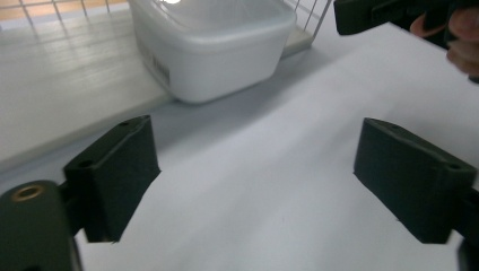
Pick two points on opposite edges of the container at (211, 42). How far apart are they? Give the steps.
True span ≈ 12.2 cm
Edges: (141, 51), (281, 51)
Apparent span = 281 − 141 = 140 px
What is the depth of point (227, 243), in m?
0.160
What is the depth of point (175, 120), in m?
0.218
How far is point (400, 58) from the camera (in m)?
0.376
